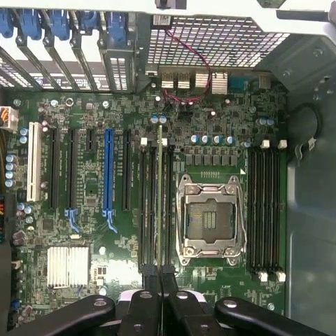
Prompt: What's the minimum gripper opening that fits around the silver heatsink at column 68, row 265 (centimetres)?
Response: 4.6 centimetres.

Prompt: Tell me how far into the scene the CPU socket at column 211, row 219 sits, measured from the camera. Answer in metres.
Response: 0.312 metres.

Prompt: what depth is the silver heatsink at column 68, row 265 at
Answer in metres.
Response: 0.300 metres.

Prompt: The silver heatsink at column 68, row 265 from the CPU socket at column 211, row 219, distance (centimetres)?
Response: 16.6 centimetres.

